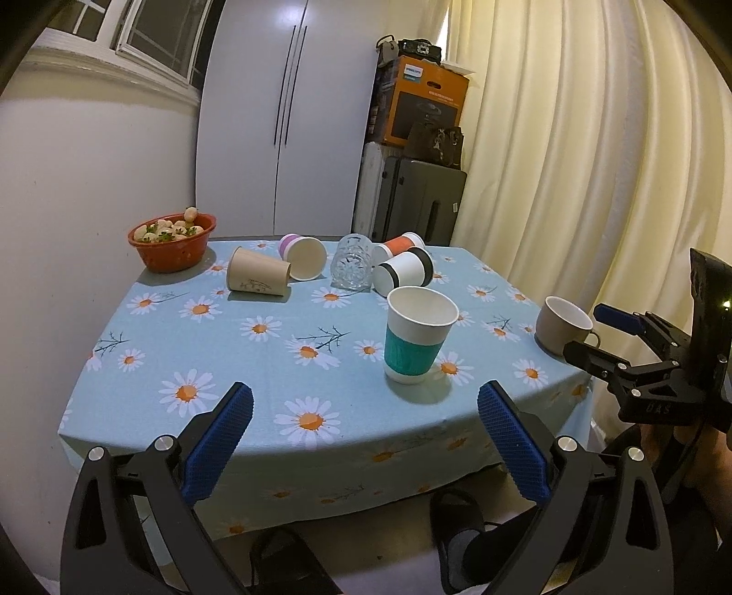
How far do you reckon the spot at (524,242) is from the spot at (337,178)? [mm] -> 1148 millimeters
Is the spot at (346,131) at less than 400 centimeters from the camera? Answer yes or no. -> yes
